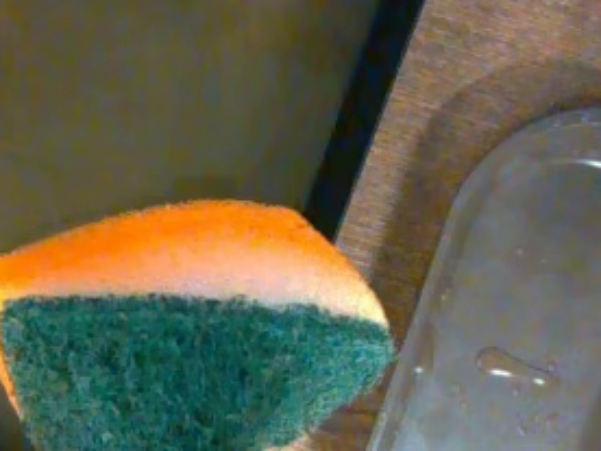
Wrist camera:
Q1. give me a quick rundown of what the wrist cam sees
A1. An orange sponge with a dark green scouring side fills the lower left. To the right, a translucent greyish tray or lid with a clear drop on it sits on a brown wood-look surface. A dull brownish-grey area with a black edge takes up the upper left.

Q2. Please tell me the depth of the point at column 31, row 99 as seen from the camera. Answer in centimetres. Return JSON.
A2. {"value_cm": 23.0}

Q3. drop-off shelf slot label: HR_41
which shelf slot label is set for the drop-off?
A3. The drop-off shelf slot label is HR_41.

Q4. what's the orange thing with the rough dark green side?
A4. It's a sponge with a scouring pad.

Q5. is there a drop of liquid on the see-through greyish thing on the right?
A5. Yes, there's a clear drop on it.

